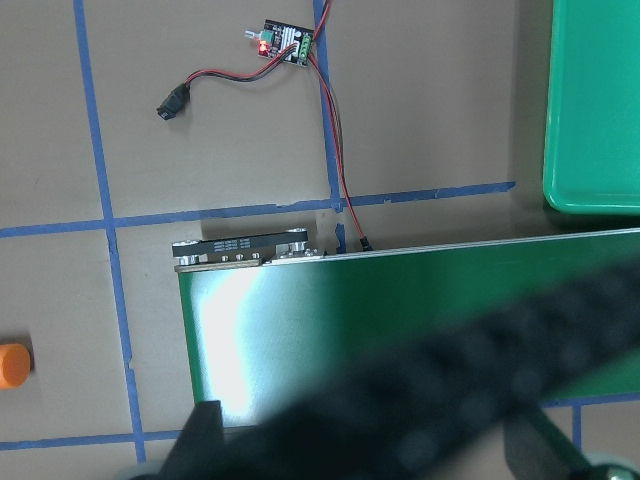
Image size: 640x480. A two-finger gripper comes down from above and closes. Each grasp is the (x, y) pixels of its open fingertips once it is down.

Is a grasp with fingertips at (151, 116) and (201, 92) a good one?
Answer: Yes

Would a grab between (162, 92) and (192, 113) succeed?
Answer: Yes

